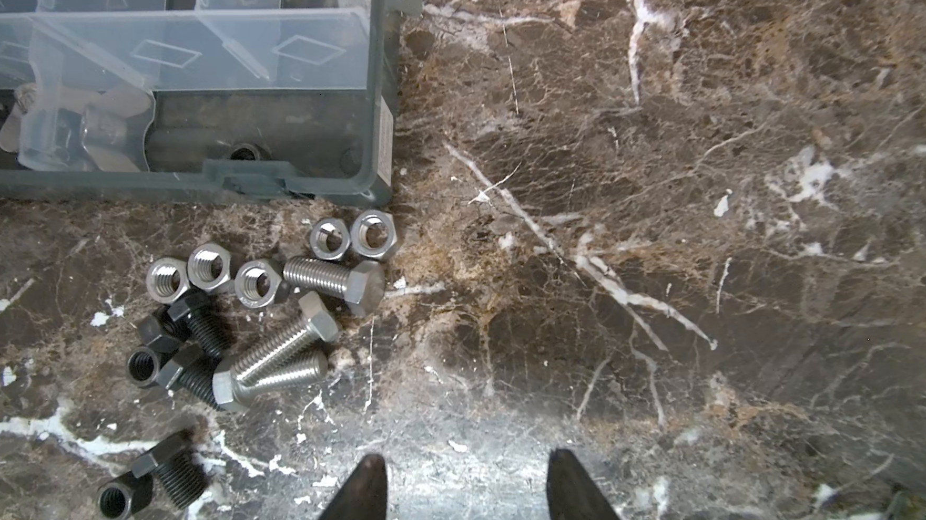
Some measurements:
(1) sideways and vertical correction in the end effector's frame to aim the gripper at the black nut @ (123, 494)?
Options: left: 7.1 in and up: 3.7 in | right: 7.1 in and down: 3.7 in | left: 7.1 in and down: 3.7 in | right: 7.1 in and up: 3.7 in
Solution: left: 7.1 in and down: 3.7 in
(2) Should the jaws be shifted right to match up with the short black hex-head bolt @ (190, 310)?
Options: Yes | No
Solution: No
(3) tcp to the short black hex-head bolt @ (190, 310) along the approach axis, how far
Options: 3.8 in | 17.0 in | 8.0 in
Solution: 3.8 in
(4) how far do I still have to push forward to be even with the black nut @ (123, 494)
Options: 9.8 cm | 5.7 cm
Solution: 5.7 cm
